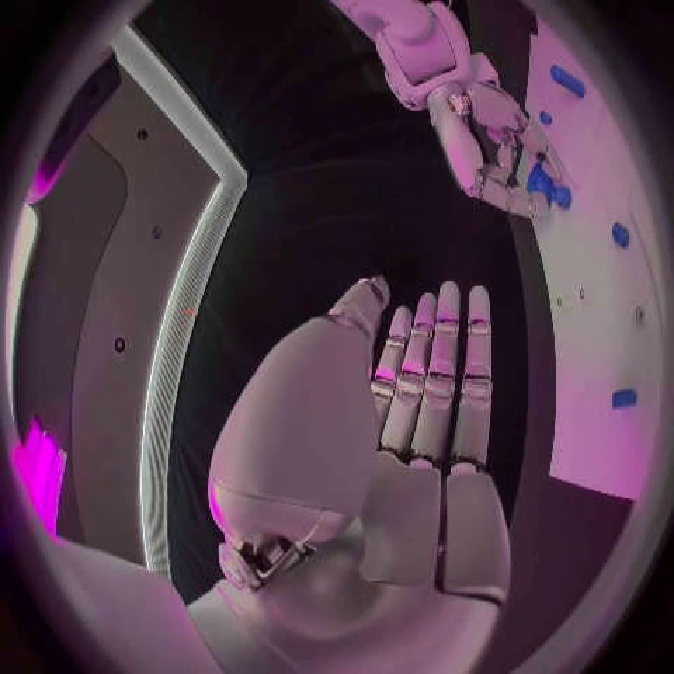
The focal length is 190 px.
How distant is point (219, 197) from point (215, 201)? Measure in inches. 1.9 in
How distant is point (184, 278) from point (179, 339)? Measure in inches. 12.7 in
What's the distance to point (195, 242) from the camera position? Measure in inches. 41.5 in
checking depth order, point (215, 201) or point (179, 339) nearer the camera? point (179, 339)
Estimate depth: point (219, 197). Measure in inches. 45.1 in
